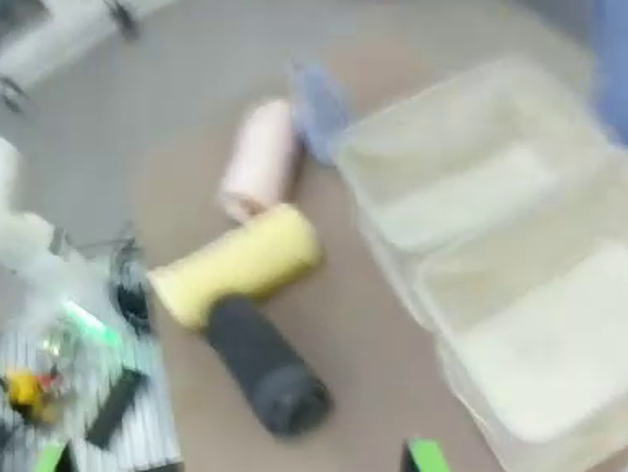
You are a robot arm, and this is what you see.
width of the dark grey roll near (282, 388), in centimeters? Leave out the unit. 7.3
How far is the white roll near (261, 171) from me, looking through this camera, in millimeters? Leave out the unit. 851
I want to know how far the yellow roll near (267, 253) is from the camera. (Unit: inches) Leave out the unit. 29.9
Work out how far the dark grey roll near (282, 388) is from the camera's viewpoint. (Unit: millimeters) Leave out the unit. 620
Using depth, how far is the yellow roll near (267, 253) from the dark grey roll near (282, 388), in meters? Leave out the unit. 0.207
